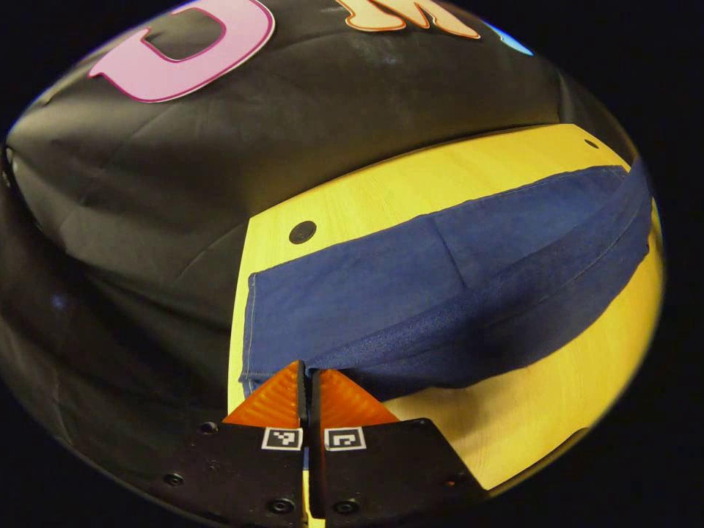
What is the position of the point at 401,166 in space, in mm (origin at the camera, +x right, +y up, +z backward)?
(136, 281, -550)

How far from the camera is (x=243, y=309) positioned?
0.446m

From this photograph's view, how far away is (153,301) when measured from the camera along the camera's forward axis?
0.522 m

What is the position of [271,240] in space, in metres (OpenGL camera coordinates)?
(-0.201, 0.067, -0.562)

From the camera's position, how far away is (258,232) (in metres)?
0.606

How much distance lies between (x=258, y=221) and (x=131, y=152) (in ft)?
1.412

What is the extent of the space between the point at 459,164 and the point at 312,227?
407mm

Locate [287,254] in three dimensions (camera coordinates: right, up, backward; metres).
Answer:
(-0.142, 0.026, -0.508)

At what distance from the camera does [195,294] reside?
0.614 meters

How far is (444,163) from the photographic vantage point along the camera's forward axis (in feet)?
1.667

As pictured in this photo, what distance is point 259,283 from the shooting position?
1.549 ft

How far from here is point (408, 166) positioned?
545 mm

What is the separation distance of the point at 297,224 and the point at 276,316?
0.274m

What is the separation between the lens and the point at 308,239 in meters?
0.512

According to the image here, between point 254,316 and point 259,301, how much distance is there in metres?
0.039

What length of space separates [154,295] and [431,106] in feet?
3.118

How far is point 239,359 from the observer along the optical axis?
37.0cm
